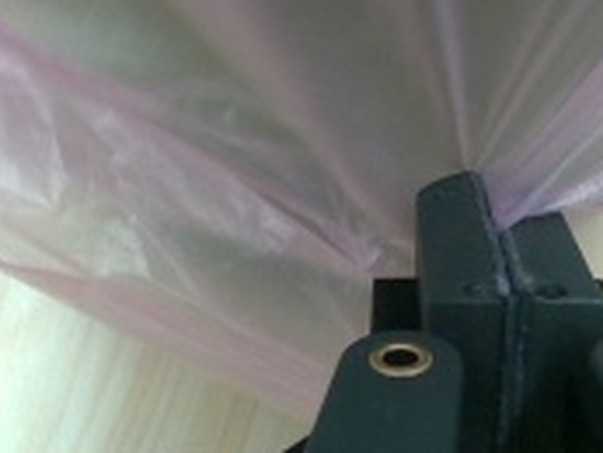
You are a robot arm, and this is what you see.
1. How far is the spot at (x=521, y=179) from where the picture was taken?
12.3 cm.
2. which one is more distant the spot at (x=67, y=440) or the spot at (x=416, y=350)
The spot at (x=67, y=440).
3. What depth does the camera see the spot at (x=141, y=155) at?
18.7 cm.
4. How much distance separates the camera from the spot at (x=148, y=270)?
18.8 cm.
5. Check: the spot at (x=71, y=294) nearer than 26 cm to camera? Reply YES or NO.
YES.
